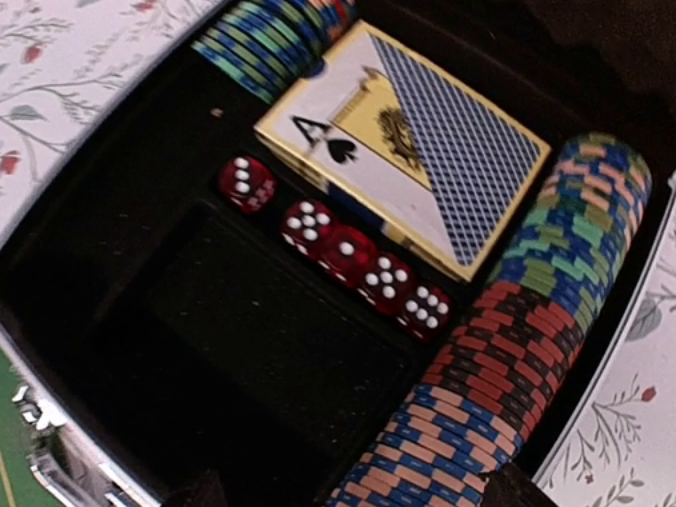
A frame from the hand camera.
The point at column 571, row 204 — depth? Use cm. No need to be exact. 13 cm
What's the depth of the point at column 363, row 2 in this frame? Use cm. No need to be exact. 16 cm
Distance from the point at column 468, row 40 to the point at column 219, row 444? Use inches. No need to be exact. 7 in
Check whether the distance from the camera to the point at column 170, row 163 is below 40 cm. yes
